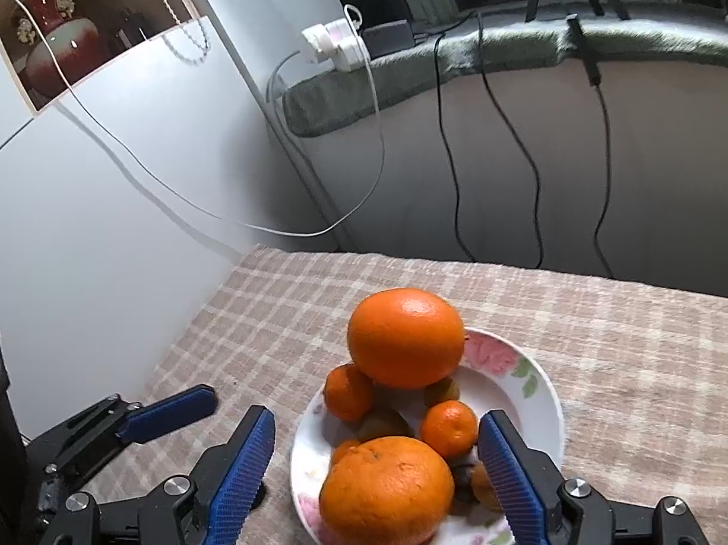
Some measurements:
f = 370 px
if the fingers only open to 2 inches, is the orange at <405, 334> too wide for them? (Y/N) Y
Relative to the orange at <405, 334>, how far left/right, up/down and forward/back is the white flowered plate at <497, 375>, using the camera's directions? right by 2.5 inches, then down by 1.1 inches, then forward by 0.9 inches
